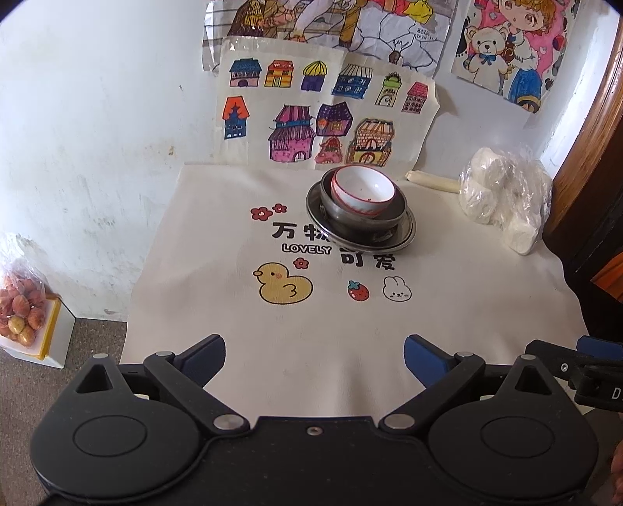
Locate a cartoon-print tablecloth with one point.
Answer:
[448,304]

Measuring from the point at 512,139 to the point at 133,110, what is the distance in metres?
0.750

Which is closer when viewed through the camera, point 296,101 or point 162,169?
point 296,101

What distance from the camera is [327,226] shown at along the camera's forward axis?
14.89 inches

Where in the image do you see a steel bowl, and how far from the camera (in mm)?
[389, 216], 382 mm

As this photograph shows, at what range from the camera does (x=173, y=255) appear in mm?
347

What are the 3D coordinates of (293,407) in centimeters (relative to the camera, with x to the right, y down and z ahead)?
(-2.2, 13.6, 26.0)

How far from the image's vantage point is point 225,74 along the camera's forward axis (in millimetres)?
361

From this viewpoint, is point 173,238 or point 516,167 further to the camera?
point 516,167

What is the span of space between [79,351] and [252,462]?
3.878 feet

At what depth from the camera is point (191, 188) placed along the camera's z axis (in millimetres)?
437

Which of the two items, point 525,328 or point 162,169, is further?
point 162,169

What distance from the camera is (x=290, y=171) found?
0.504 meters

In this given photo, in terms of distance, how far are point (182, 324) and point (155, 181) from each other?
0.350 m

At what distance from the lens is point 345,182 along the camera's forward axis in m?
0.395

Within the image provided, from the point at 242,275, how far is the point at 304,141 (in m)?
0.275

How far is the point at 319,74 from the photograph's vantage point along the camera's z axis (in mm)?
383

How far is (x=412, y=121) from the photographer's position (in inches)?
18.10

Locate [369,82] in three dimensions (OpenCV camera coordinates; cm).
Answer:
(8.8, -30.2, 39.9)
